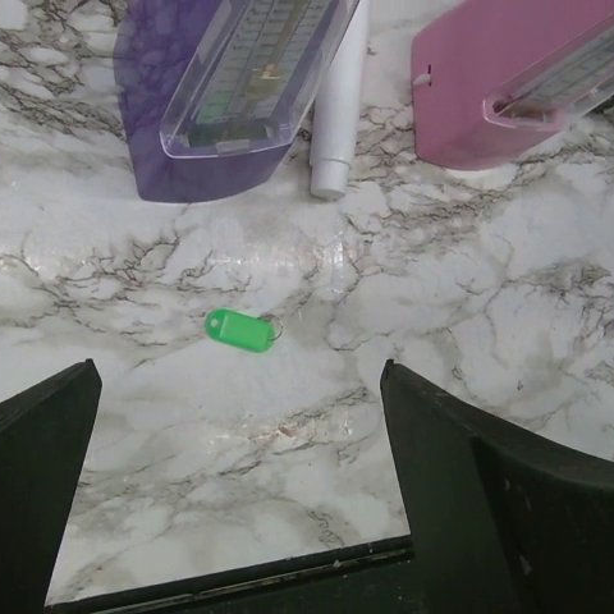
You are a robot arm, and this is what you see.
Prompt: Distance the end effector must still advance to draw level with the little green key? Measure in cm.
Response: 12.9 cm

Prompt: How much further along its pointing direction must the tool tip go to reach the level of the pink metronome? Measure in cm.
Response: 24.9 cm

